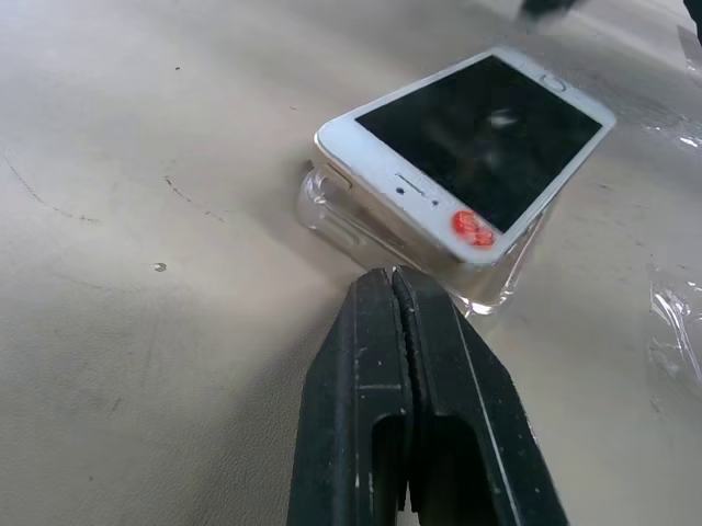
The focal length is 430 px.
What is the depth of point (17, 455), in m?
0.072
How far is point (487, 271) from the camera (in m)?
0.109
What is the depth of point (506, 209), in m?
0.115
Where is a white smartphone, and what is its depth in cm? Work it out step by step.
Location: (510, 148)
Edge pixels: (402, 88), (547, 206)
Size in the image = sqrt((547 - 402)**2 + (206 - 88)**2) = 187 px
Physical size ~ 5.7 cm
Distance from the camera = focal length * physical size / size in the image = 430 * 5.7 / 187 = 13.1 cm
